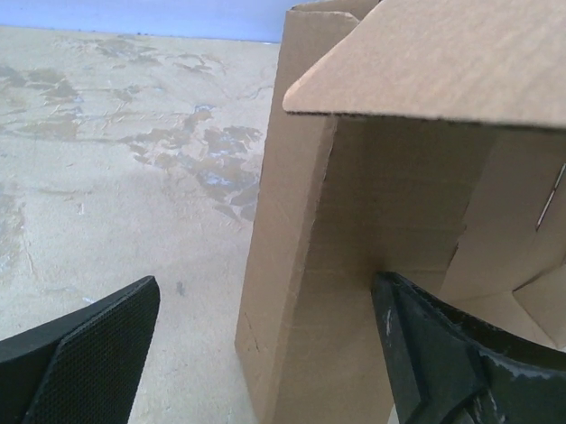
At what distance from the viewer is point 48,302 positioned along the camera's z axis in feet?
0.740

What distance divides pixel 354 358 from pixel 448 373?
8.3cm

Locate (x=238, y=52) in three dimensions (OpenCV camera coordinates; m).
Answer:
(-0.055, -0.201, 0.492)

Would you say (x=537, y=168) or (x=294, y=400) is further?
(x=537, y=168)

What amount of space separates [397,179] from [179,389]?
0.169m

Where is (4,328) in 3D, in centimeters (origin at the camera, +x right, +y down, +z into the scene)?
(-15.1, 6.3, 21.0)

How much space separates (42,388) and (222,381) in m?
0.162

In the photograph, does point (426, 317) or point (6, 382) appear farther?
point (426, 317)

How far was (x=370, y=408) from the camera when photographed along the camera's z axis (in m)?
0.178

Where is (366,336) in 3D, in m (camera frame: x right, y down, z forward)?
(0.034, 0.051, 0.157)

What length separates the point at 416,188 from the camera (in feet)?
0.426

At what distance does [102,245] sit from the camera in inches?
10.21

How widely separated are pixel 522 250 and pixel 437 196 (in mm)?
228

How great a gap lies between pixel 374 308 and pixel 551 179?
22.0cm

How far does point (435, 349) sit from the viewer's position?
3.56 inches

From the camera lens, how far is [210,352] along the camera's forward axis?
0.764ft

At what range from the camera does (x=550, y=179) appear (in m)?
0.280

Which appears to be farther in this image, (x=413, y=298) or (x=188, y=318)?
(x=188, y=318)

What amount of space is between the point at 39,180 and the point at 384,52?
27.5 centimetres

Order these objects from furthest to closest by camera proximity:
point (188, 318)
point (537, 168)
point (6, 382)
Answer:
point (537, 168) > point (188, 318) > point (6, 382)

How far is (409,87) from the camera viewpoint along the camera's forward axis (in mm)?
72

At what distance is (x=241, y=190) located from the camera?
1.085 feet

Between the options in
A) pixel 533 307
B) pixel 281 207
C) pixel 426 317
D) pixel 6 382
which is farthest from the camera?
pixel 533 307
